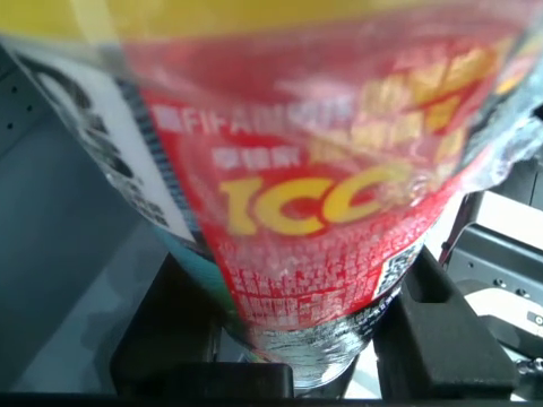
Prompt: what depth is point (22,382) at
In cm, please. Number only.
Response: 24.4

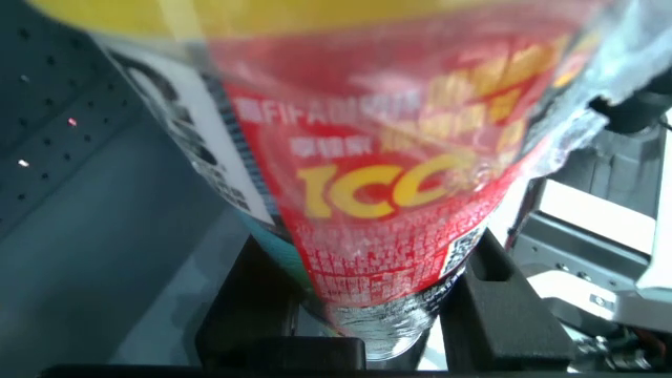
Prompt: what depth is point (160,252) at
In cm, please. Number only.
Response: 28.9

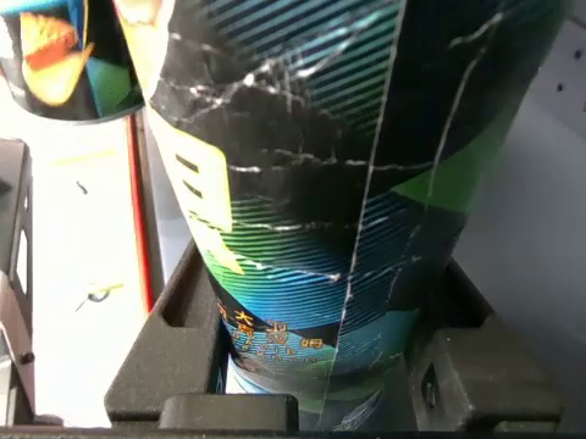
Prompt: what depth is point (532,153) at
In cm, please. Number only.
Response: 28.6

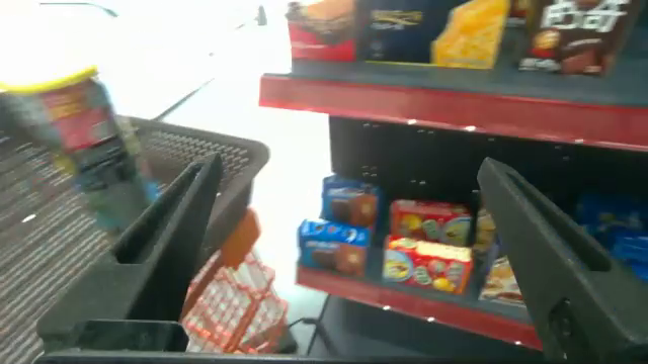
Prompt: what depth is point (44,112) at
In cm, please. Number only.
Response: 25.2

